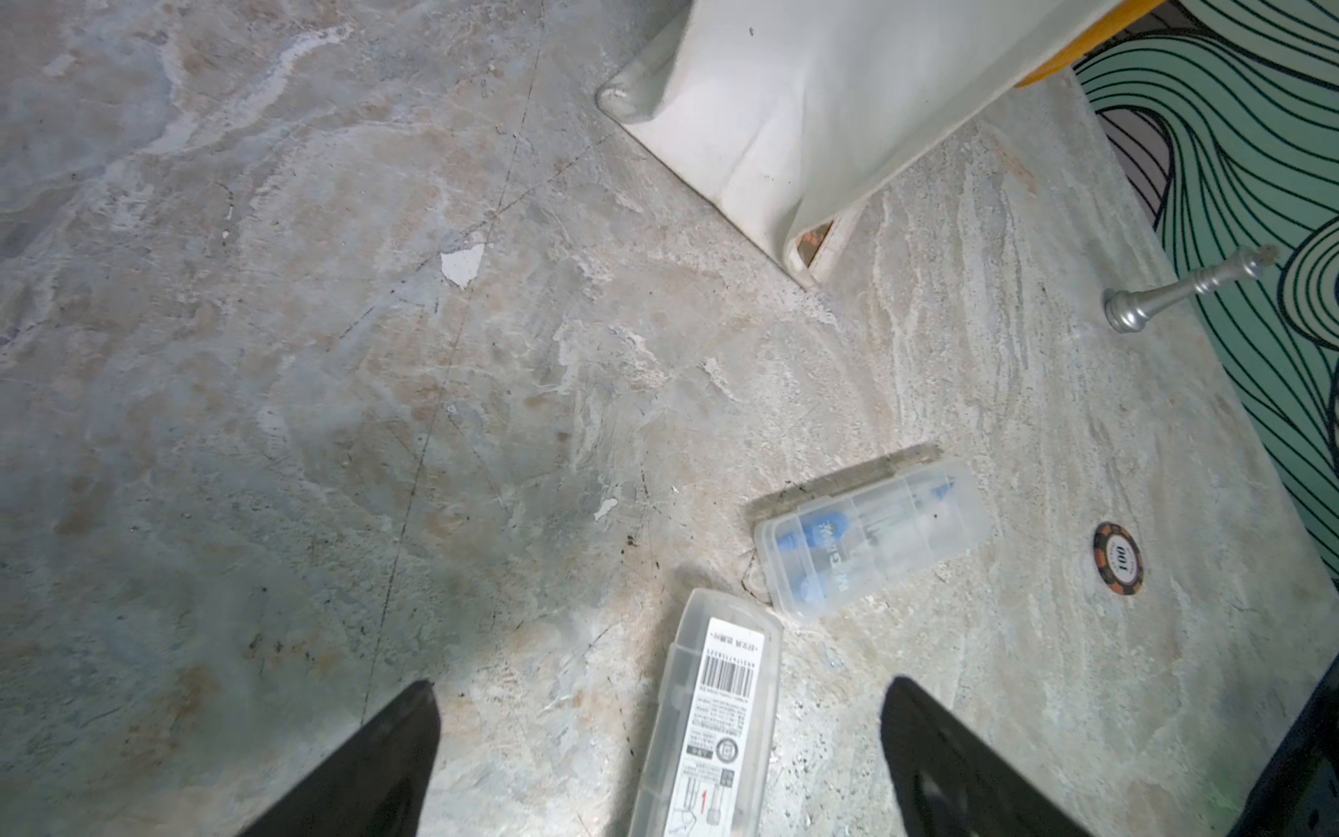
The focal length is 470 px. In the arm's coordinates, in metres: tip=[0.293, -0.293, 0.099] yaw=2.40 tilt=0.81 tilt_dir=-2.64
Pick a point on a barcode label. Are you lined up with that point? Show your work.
Barcode label: pixel (727, 675)
Spot straight below the gripper: (585, 639)
Error right in the picture ≈ 0.051 m
Error up in the picture ≈ -0.011 m
Picture right, in the arm's axes = (cos(yaw), sin(yaw)) = (cos(2.40), sin(2.40)) = (-0.737, 0.675)
Picture up, in the arm's axes = (-sin(yaw), cos(yaw)) = (-0.675, -0.737)
Move = error right × picture right + error up × picture up = 0.051 × (-0.737, 0.675) + (-0.011) × (-0.675, -0.737) = (-0.030, 0.043) m
Goal = tip + move = (0.293, -0.293) + (-0.030, 0.043) = (0.263, -0.250) m
Distance to move = √((-0.030)² + 0.043²) = 0.052 m
Lined up (within 0.02 m)? 0.052 ≥ 0.02, so no
